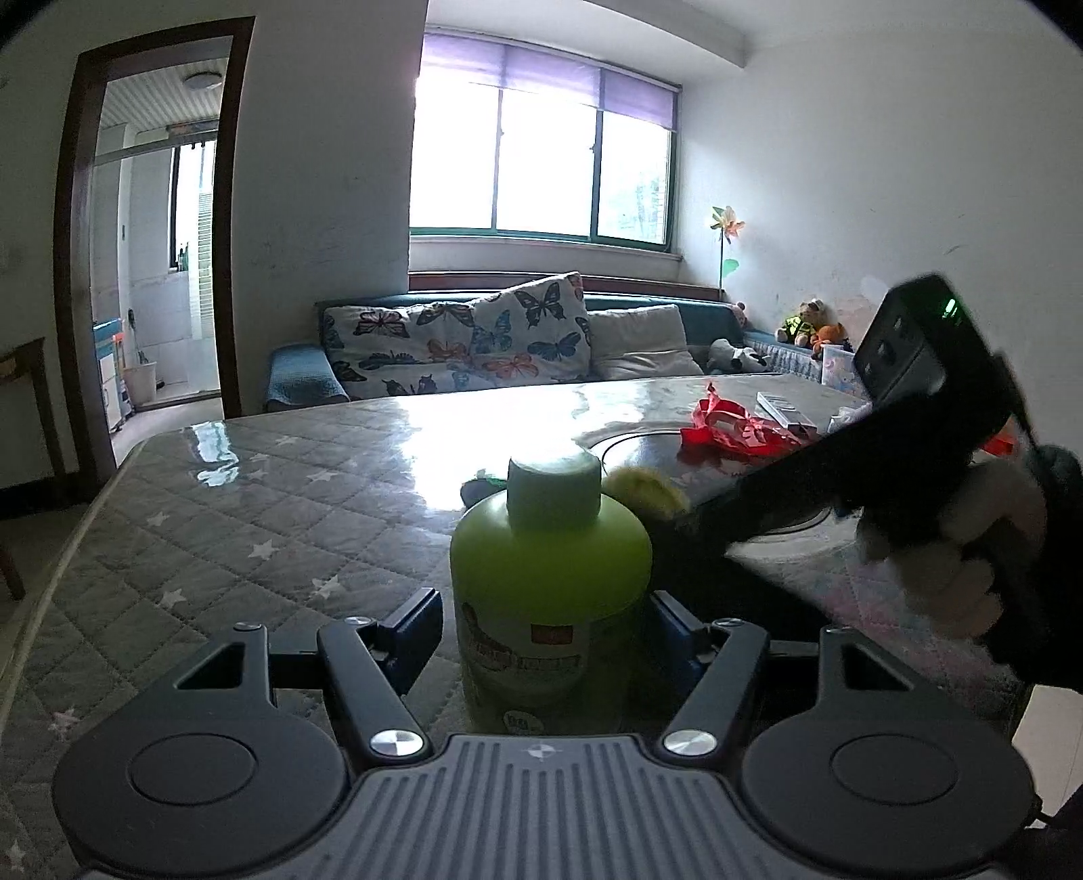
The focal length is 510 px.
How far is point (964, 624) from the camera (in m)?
0.14
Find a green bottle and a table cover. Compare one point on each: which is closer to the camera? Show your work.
Green bottle: at (549, 596), depth ≈ 11.4 cm
Table cover: at (223, 514), depth ≈ 32.4 cm
Compare the depths: 11.4 < 32.4
Answer: green bottle
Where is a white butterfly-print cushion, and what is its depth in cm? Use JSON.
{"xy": [453, 346], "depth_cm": 178.5}
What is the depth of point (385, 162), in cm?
162.2
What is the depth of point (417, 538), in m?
0.32
